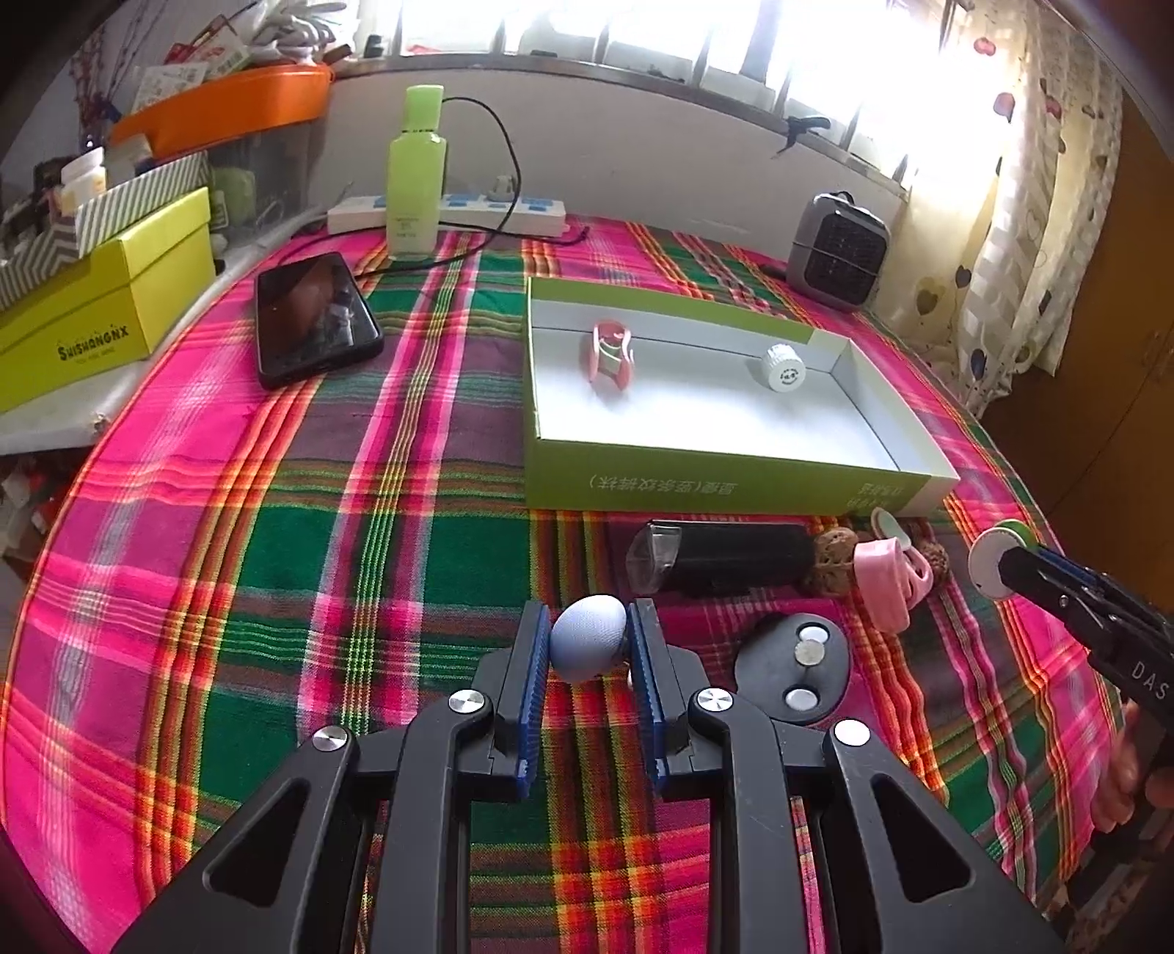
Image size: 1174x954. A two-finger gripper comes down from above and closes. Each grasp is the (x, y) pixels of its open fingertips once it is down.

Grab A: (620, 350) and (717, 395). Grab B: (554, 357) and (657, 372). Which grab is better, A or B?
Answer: B

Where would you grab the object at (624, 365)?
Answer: [[569, 357], [643, 368]]

